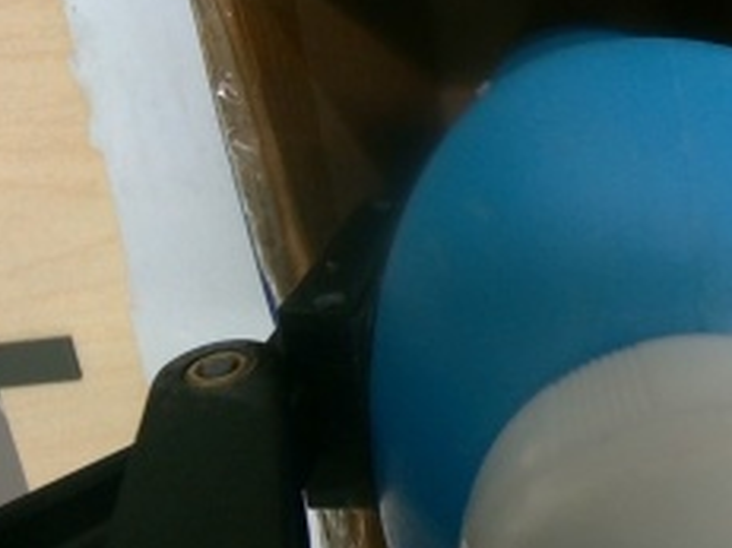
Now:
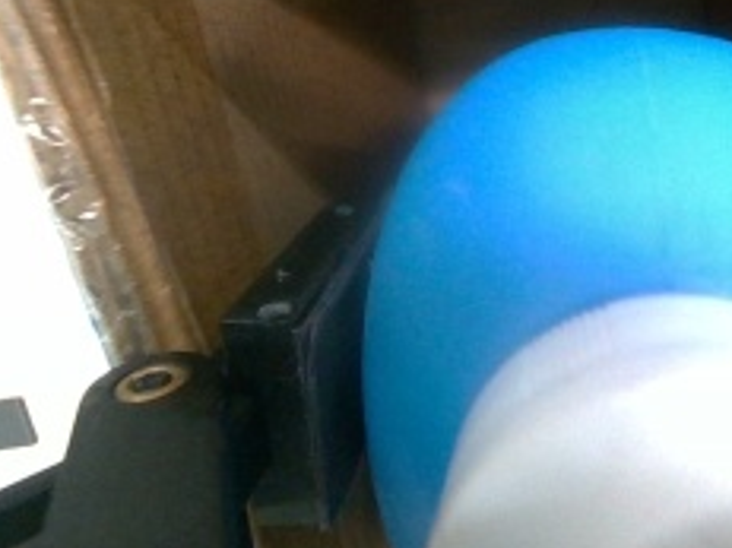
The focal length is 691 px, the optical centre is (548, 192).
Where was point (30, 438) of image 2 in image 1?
[75, 374]
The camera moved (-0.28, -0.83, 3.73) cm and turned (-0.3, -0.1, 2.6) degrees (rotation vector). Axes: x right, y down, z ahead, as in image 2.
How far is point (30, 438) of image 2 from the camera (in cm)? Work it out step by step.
Match in image 1: (75, 374)
Lens distortion: small
Corrected for the turn = (75, 374) rotated by (0.3, 0.1, -2.6) degrees = (86, 391)
Parallax in x = 86 - 30 = 56 px
Pixels from centre = 86 - 548 = -462 px
Depth = (focal length × move right - pixels from centre × move ahead) / parallax = (691 × (-0.28) - (-462) × 3.73) / 56 = (-193.48 - (-1723.26)) / 56 = 1529.78 / 56 = 27.3 cm
